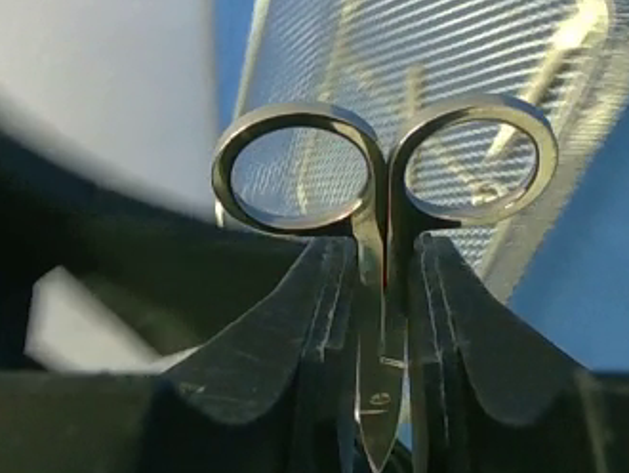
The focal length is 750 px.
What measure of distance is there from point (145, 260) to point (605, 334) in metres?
0.308

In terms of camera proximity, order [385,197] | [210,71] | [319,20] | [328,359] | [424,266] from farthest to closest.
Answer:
[210,71] → [319,20] → [385,197] → [424,266] → [328,359]

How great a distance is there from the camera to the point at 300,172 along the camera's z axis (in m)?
0.610

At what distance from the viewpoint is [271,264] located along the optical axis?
0.676 ft

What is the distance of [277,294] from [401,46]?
0.415 meters

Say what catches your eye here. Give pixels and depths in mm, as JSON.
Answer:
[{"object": "scissors", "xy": [370, 243], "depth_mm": 144}]

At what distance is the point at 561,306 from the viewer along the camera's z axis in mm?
443

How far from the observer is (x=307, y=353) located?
8.7 centimetres

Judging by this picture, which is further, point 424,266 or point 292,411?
point 424,266

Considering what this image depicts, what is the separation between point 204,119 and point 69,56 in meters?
0.147

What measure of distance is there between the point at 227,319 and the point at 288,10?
0.350 meters

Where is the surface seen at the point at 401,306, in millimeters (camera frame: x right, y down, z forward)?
(17, 13, 149)

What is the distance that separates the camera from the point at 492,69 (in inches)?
17.08

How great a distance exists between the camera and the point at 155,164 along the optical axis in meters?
0.745

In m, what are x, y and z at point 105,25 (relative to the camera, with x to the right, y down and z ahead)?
(-0.183, -0.186, 0.663)

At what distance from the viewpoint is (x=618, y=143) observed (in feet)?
1.247

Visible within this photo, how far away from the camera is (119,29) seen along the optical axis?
0.671 metres

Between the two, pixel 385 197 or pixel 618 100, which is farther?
pixel 618 100
